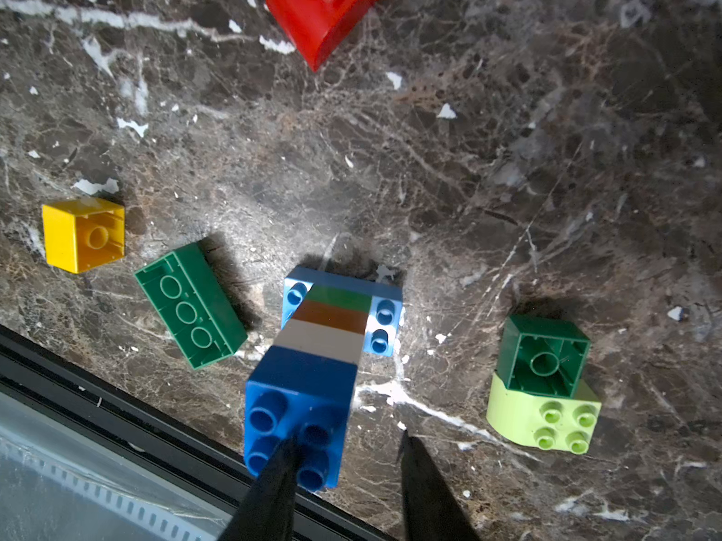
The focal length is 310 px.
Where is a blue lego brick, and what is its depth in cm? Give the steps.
Position in the image: (299, 386)
Opposite edges: (245, 410), (346, 427)
Size in pixels = sqrt((346 - 245)^2 + (427 - 410)^2) = 102 px
Actual size ≈ 3.0 cm
Depth = focal length * actual size / size in pixels = 310 * 3.0 / 102 = 9.1 cm
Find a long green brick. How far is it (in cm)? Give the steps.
Position in the image: (323, 293)
Opposite edges: (310, 290), (370, 305)
Size in pixels = sqrt((370 - 310)^2 + (305 - 290)^2) = 62 px
Actual size ≈ 3.0 cm
Depth = focal length * actual size / size in pixels = 310 * 3.0 / 62 = 15.0 cm
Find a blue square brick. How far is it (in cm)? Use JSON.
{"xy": [382, 329], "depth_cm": 16.3}
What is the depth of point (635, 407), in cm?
17.5
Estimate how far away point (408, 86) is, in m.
0.145
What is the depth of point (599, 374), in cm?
17.3
